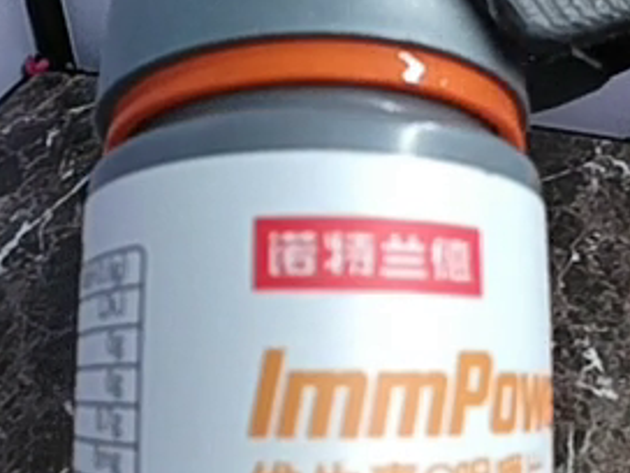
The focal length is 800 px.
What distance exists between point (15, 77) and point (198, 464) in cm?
86.4

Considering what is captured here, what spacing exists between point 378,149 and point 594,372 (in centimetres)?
46.0

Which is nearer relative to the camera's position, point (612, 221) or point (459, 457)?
point (459, 457)

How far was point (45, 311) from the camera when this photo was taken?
551 millimetres

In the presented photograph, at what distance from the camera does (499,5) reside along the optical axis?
7.6cm

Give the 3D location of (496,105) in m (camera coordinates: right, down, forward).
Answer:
(0.018, -0.013, 0.078)

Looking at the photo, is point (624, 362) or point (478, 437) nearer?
point (478, 437)

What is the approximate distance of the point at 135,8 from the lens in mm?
79

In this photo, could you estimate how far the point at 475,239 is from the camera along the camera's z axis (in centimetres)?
7.0

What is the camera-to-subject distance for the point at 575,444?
0.445 metres

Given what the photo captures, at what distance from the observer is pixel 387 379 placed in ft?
0.210

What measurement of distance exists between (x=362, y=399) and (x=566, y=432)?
428 mm

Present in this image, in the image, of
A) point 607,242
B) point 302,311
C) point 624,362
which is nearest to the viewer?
point 302,311

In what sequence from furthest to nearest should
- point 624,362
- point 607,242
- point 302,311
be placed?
point 607,242, point 624,362, point 302,311

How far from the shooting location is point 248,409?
0.064 metres

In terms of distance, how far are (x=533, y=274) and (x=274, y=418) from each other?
0.030m

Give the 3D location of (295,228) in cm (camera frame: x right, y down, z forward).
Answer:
(-0.2, -0.1, 6.6)

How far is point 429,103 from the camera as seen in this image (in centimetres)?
7.4

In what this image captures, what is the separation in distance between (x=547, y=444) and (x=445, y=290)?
0.022 metres

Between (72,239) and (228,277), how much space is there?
1.881 ft

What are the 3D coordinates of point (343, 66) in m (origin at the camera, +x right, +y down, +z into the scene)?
(0.003, -0.015, 0.071)

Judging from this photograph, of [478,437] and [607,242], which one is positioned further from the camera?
[607,242]

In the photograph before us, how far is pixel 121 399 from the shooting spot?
69mm
